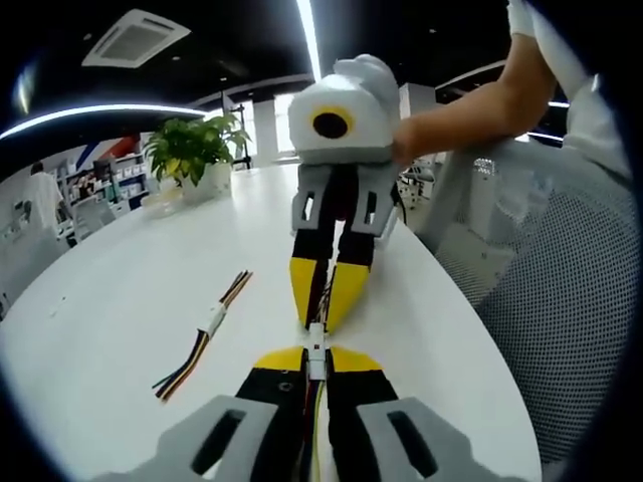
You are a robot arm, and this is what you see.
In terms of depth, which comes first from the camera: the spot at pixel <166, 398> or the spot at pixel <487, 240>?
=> spot at pixel <166, 398>
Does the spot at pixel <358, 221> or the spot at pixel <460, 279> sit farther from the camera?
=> spot at pixel <460, 279>
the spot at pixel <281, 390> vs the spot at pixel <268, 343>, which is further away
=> spot at pixel <268, 343>
